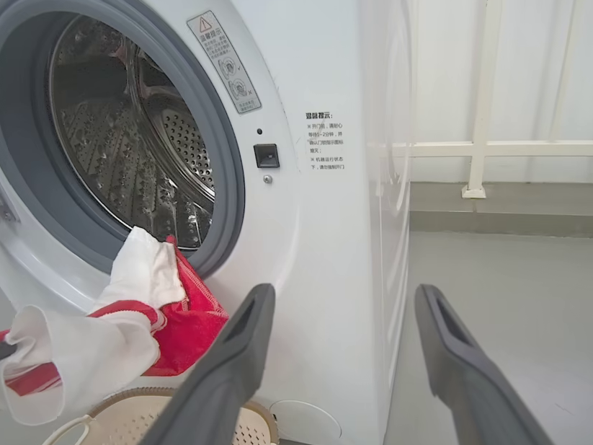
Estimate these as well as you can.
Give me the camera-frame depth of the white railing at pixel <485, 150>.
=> 101.8 cm
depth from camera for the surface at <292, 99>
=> 28.0 cm
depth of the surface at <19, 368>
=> 25.9 cm
